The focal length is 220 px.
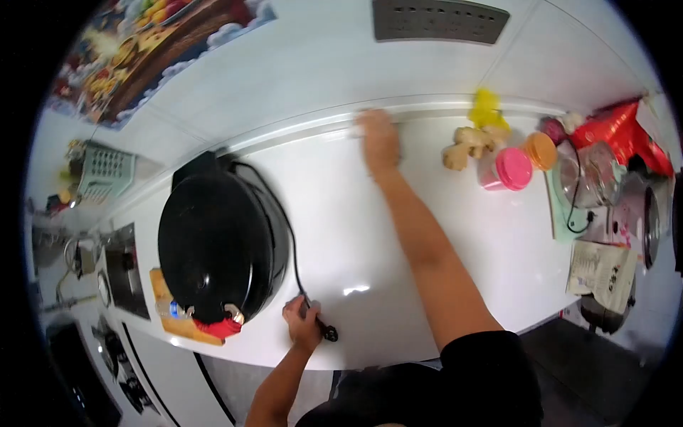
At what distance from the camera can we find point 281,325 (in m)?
0.502

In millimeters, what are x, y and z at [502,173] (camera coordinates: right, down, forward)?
(260, -86, 318)

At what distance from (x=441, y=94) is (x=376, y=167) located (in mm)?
237

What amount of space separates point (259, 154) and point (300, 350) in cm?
48.3

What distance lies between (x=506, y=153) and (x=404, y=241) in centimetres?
24.6

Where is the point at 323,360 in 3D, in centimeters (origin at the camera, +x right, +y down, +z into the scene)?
(-8.2, 33.8, 44.5)

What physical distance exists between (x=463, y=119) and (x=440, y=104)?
0.097 m

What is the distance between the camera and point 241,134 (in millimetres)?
425

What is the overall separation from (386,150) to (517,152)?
0.838ft

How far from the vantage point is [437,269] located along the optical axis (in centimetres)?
30.8

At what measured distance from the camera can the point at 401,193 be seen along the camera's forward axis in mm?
395

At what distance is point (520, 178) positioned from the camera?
1.006ft

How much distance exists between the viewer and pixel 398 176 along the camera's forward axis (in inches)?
15.84

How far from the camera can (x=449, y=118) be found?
0.447 meters

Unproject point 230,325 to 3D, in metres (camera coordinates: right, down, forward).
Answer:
(-0.250, 0.205, 0.341)

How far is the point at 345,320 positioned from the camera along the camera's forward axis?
45.8 cm

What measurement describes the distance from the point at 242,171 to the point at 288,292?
1.060ft

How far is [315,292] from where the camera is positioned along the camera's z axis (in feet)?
1.543
